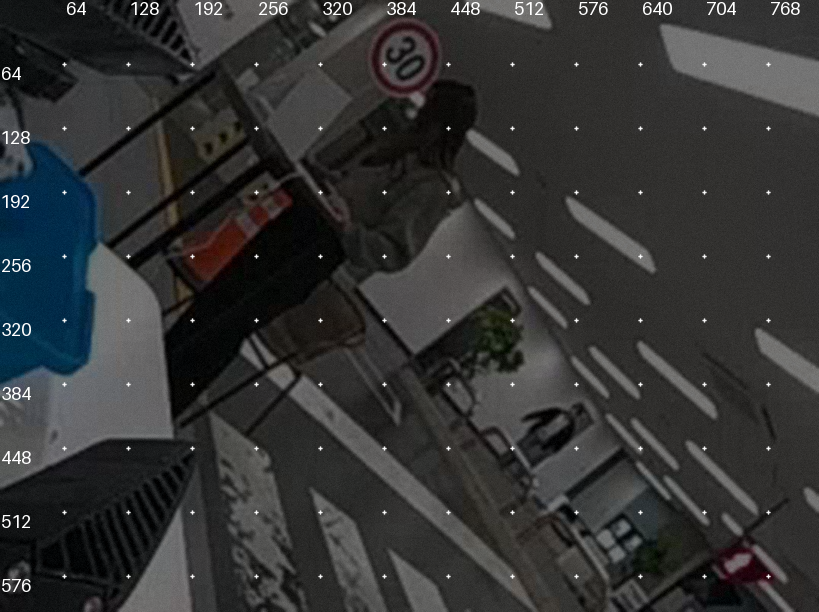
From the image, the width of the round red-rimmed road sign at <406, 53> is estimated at 0.42 m.
